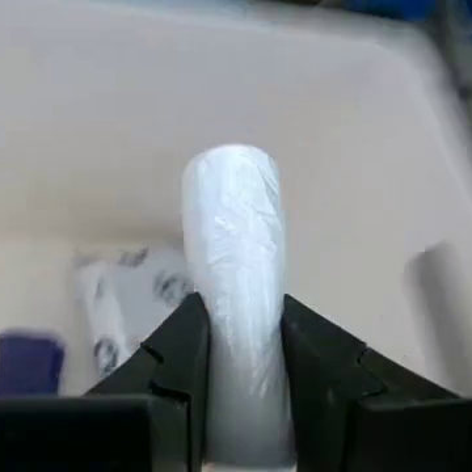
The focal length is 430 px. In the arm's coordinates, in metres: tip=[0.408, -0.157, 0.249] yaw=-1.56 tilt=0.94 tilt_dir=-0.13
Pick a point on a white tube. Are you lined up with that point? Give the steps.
White tube: pixel (232, 268)
Where the gripper would land if lowered straight down: (237, 309)
Error right in the image ≈ -0.007 m
Error up in the image ≈ 0.001 m
Image right, in the arm's axes = (cos(yaw), sin(yaw)) = (cos(-1.56), sin(-1.56)) = (0.011, -1.000)
Image up, in the arm's axes = (-sin(yaw), cos(yaw)) = (1.000, 0.011)
Move = error right * image right + error up * image up = -0.007 * (0.011, -1.000) + 0.001 * (1.000, 0.011) = (0.001, 0.007) m
Target = tip + move = (0.408, -0.157) + (0.001, 0.007) = (0.409, -0.150) m
Length of the move = sqrt(0.001^2 + 0.007^2) = 0.007 m
Lined up (within 0.02 m)? 0.007 < 0.02, so yes
